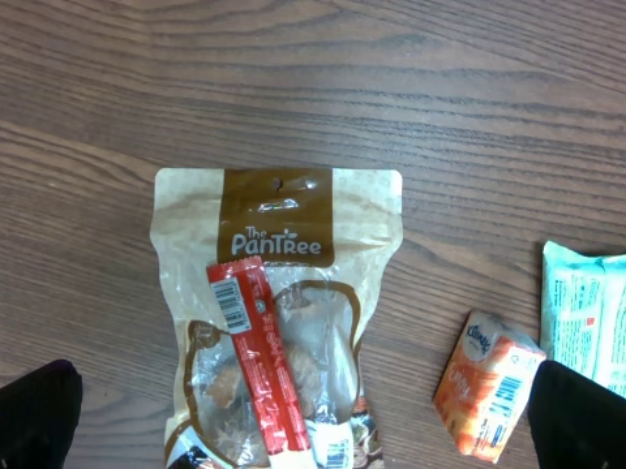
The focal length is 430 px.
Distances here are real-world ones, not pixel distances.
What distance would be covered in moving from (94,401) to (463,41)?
0.343 metres

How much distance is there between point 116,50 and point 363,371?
264mm

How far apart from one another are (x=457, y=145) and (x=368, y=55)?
0.261ft

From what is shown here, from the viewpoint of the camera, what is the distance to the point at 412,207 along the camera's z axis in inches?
10.93

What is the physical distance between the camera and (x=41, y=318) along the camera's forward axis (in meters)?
0.280

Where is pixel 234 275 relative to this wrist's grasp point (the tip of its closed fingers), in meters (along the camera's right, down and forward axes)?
(-0.042, -0.010, 0.152)

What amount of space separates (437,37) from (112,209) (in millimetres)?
232

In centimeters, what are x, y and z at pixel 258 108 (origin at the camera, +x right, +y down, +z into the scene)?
(-3.4, -7.9, 26.5)

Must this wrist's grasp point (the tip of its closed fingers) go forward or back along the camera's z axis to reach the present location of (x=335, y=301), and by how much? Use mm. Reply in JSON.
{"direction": "forward", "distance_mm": 167}

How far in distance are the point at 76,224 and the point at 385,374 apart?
0.231 metres

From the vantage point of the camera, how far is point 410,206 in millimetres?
278

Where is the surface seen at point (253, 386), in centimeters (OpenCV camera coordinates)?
(-3.6, 9.2, 25.6)

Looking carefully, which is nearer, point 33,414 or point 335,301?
point 33,414

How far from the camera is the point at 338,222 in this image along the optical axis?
0.262 metres

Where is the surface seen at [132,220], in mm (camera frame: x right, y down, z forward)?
(-118, -9, 272)

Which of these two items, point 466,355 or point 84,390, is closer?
point 84,390

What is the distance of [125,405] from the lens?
292 millimetres

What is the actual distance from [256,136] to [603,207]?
23.1cm

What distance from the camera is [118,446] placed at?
0.297 meters

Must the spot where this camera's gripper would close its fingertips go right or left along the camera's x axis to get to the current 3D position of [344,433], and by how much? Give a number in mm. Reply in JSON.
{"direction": "right", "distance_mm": 24}

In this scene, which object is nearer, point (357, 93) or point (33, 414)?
point (33, 414)

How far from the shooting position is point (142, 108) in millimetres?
262

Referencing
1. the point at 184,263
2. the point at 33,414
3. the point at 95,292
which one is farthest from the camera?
the point at 95,292

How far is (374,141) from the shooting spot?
0.270 metres

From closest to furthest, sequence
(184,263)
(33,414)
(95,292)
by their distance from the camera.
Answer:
1. (33,414)
2. (184,263)
3. (95,292)

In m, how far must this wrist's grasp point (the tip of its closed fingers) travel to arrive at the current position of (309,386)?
0.179

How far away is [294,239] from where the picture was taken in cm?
25.6
